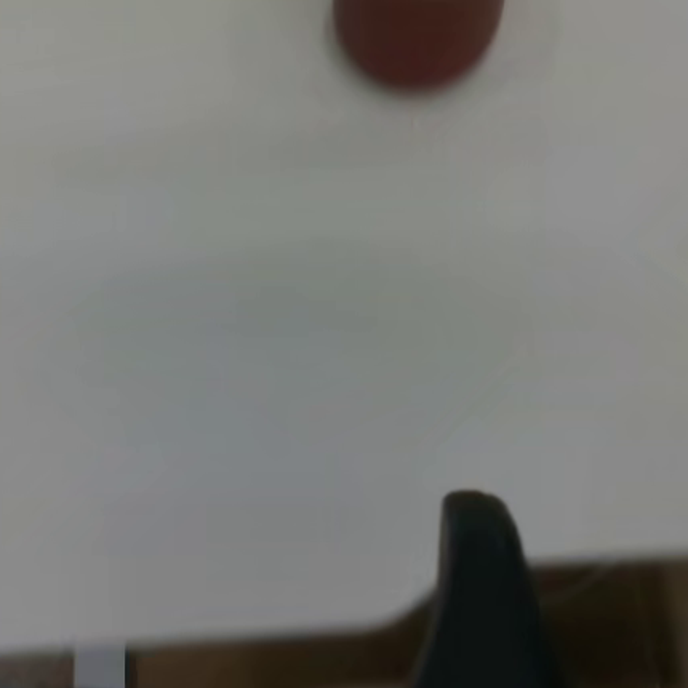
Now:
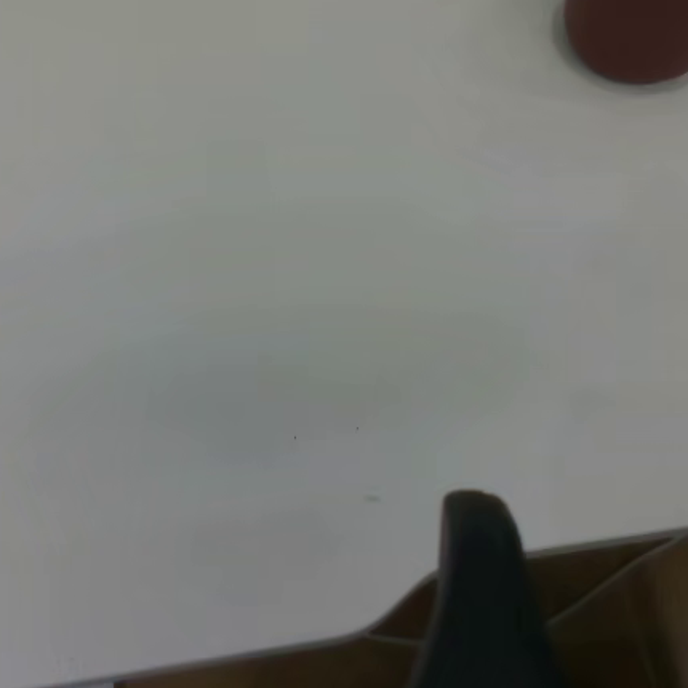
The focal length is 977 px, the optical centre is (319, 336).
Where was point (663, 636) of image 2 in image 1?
[667, 620]
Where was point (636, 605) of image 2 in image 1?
[643, 588]
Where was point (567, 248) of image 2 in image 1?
[619, 256]
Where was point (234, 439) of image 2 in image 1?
[270, 422]
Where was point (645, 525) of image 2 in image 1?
[671, 544]
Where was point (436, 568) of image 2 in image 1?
on the gripper
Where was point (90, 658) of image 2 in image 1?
[116, 626]
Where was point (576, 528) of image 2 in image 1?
[602, 542]
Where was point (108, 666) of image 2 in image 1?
[132, 635]
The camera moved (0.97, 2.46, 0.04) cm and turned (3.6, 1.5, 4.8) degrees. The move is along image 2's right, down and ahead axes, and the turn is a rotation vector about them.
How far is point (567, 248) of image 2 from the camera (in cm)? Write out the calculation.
Same point in image 1: (619, 256)
Lens distortion: small
Without the rotation = (619, 256) rotated by (-3.6, -1.5, -4.8) degrees = (585, 294)
Disparity in y = 294 - 248 = 46 px
Pixels from centre = 294 - 336 = -42 px
Depth = (focal length * move down - pixels from centre * move ahead) / disparity = (977 * 2.46 - (-42) * 0.04) / 46 = (2403.42 - (-1.68)) / 46 = 2405.1 / 46 = 52.3 cm
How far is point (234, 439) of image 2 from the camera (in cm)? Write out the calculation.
Same point in image 1: (270, 422)
Lens distortion: small
Without the rotation = (270, 422) rotated by (-3.6, -1.5, -4.8) degrees = (254, 489)
Disparity in y = 489 - 439 = 50 px
Pixels from centre = 489 - 336 = 153 px
Depth = (focal length * move down - pixels from centre * move ahead) / disparity = (977 * 2.46 - 153 * 0.04) / 50 = (2403.42 - 6.12) / 50 = 2397.3 / 50 = 47.9 cm
